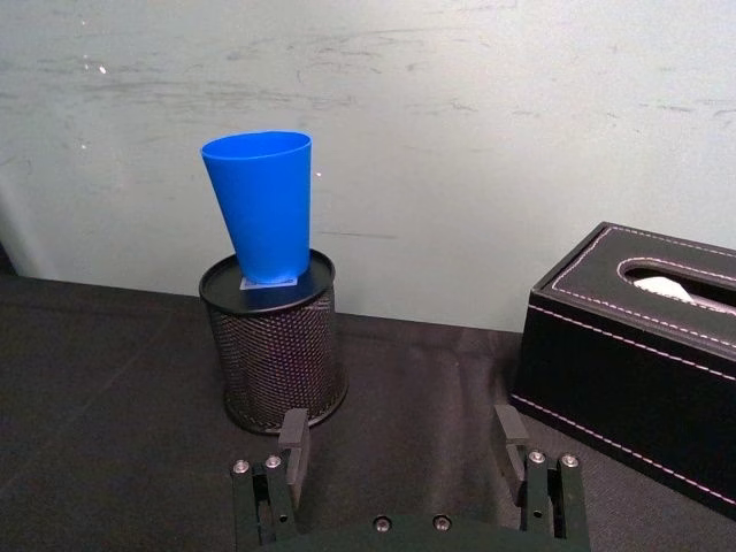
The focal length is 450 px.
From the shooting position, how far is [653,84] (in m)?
0.47

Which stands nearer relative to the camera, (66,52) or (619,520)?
(619,520)

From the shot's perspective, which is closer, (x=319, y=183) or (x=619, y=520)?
(x=619, y=520)

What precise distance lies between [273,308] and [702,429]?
0.23 m

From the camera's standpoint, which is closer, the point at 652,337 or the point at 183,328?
the point at 652,337

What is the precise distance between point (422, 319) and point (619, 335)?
480mm

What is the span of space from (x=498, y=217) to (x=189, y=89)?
0.46 meters

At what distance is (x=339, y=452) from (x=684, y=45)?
510 mm

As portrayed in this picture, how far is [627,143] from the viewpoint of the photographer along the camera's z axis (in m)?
0.51

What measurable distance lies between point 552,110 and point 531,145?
0.143ft

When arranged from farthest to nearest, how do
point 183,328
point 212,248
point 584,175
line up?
point 212,248, point 584,175, point 183,328

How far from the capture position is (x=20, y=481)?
0.27m

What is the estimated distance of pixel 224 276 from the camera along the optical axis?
28.9cm

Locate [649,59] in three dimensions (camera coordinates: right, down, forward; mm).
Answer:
(293, -226, 466)

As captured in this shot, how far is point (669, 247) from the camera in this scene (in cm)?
30.2

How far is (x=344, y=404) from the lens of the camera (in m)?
0.32

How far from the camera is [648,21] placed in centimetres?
45.1

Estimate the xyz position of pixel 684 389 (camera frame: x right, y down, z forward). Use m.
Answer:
(0.159, 0.056, 0.224)

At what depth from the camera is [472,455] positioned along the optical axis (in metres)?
0.28

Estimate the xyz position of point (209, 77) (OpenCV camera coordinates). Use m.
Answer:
(-0.212, -0.269, 0.608)

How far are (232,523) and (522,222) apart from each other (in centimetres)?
48.8

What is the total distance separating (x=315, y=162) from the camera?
0.63 m

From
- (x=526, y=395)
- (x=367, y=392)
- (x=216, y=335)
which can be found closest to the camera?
(x=216, y=335)
